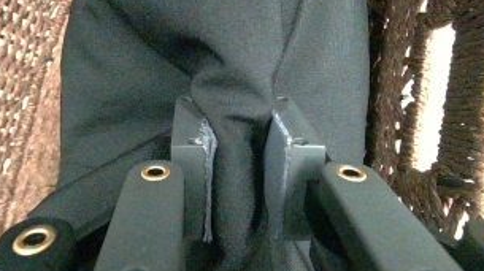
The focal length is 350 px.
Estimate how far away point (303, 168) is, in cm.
7.6
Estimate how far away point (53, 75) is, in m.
0.277
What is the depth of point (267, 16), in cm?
8.8
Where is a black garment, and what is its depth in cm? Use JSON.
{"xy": [219, 10], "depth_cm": 8.9}
